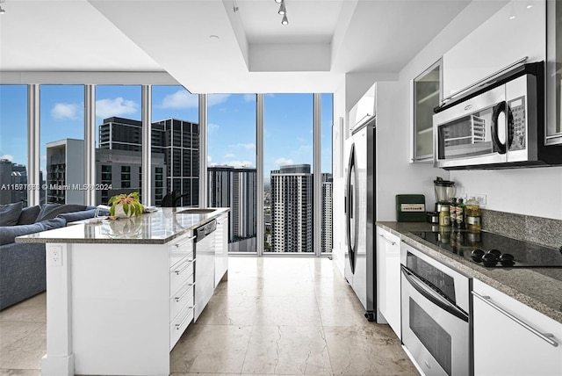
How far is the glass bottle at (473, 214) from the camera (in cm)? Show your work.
Edges: (472, 197), (474, 231)
Actual span: about 25.0 cm
Apparent span = sqrt((474 - 472)^2 + (231 - 197)^2) = 34 px
Focal length: about 310 px
Distance from the camera = focal length * actual span / apparent span = 310 * 25.0 / 34 = 227.9 cm
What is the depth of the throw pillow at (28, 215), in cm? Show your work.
Edges: (16, 224), (40, 205)
Actual span: about 41.9 cm
Apparent span = sqrt((40 - 16)^2 + (224 - 205)^2) = 31 px
Distance from the camera = focal length * actual span / apparent span = 310 * 41.9 / 31 = 419.0 cm
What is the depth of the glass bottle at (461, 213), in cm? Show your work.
Edges: (460, 198), (460, 229)
Actual span: about 23.1 cm
Apparent span = 229 - 198 = 31 px
Distance from the camera = focal length * actual span / apparent span = 310 * 23.1 / 31 = 231.0 cm
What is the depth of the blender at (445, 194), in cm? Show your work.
Edges: (435, 179), (438, 212)
Actual span: about 28.5 cm
Apparent span = sqrt((438 - 435)^2 + (212 - 179)^2) = 33 px
Distance from the camera = focal length * actual span / apparent span = 310 * 28.5 / 33 = 267.7 cm
